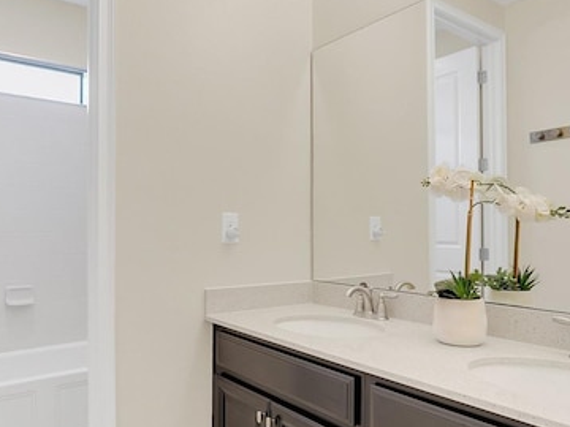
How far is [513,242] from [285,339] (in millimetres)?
809

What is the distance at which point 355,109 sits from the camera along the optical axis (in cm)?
219

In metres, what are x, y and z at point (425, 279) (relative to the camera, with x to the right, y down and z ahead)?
(0.54, 0.25, 1.88)

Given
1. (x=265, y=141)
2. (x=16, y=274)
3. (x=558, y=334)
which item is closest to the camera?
(x=558, y=334)

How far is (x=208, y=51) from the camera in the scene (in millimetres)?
2001

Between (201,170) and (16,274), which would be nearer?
(201,170)

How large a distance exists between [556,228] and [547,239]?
0.04 m

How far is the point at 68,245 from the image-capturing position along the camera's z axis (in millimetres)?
3424

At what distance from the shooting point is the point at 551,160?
1537 mm

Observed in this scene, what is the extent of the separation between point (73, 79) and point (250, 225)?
239 cm

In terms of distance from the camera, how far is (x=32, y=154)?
10.9 ft

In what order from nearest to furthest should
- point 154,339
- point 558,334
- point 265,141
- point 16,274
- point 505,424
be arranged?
1. point 505,424
2. point 558,334
3. point 154,339
4. point 265,141
5. point 16,274

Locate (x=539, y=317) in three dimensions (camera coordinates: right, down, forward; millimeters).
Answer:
(781, 321, 1517)

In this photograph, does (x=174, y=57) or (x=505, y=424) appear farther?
(x=174, y=57)

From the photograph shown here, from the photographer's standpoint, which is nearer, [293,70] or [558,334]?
[558,334]

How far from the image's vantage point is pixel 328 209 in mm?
2262

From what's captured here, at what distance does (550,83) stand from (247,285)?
4.37 ft

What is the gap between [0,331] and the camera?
3.10m

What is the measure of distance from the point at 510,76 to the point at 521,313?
2.57 feet

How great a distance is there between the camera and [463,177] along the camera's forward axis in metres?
1.61

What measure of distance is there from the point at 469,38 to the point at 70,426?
275 cm

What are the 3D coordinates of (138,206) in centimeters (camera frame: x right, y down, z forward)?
(-55, -3, 179)

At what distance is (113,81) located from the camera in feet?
5.71
